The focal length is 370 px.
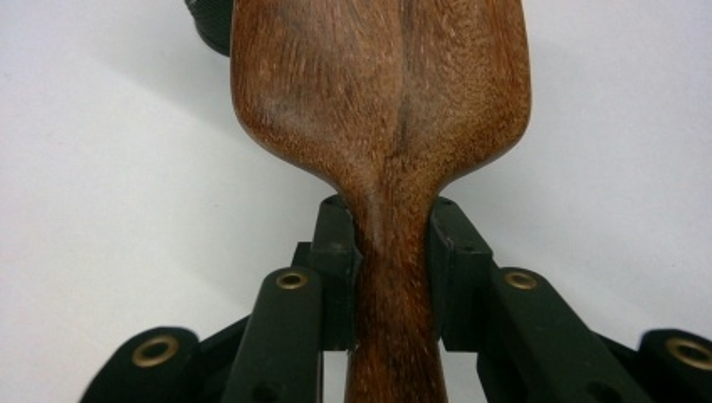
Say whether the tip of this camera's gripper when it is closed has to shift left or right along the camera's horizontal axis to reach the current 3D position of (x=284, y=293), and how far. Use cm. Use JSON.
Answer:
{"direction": "left", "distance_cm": 2.2}

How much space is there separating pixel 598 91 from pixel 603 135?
30 mm

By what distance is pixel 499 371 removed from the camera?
65 mm

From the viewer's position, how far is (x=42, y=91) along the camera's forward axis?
21.0cm

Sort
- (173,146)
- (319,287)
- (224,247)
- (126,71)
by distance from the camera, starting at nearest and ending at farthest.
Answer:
(319,287) < (224,247) < (173,146) < (126,71)

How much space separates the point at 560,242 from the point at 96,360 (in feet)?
0.704

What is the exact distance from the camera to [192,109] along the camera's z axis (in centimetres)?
20.4

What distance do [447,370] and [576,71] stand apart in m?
0.183

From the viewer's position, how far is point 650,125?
197 millimetres

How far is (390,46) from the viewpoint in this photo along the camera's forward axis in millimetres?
84

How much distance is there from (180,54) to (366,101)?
0.605 feet

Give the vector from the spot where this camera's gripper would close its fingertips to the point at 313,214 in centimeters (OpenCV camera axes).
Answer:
(-3.0, 0.0, 6.7)

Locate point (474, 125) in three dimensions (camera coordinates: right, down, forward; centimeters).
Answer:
(2.9, -1.9, 9.0)

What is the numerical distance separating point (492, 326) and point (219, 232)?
143 millimetres

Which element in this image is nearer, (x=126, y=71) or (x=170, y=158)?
(x=170, y=158)

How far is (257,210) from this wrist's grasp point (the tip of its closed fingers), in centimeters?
8.9

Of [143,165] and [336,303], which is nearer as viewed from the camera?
[336,303]

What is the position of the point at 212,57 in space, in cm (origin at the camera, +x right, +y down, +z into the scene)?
(-8.6, -8.6, 21.9)

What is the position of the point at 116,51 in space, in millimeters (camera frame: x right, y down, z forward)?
(-146, -92, 222)

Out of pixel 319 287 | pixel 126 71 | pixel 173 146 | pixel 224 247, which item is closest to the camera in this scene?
pixel 319 287

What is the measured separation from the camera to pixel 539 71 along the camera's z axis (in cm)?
21.2

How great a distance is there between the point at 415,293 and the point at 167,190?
15.3 centimetres

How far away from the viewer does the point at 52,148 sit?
19.6 centimetres

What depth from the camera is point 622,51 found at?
0.714 feet

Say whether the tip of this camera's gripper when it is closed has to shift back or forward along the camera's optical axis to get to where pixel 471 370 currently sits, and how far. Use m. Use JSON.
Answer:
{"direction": "forward", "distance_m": 0.036}

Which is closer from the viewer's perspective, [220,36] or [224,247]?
[224,247]

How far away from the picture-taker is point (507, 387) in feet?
0.203
